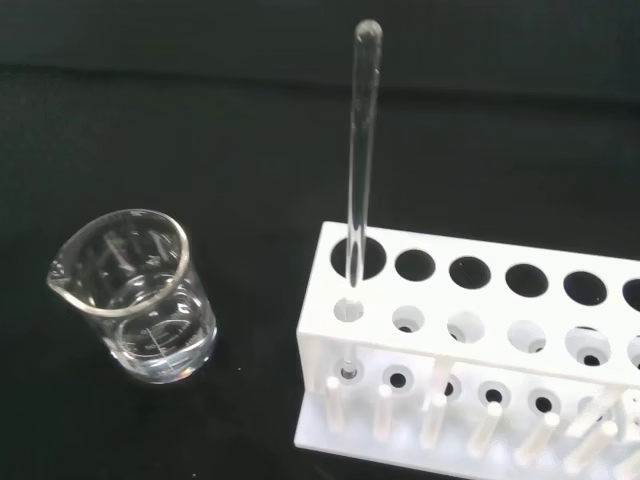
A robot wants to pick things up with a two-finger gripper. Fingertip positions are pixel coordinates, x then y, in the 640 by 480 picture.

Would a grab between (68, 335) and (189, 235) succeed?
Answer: Yes

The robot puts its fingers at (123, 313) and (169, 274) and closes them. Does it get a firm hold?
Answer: No

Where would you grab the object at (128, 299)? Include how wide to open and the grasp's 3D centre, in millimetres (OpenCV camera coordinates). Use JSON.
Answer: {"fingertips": [[56, 329], [206, 251]], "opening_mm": 90, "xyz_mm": [-106, 27, 344]}

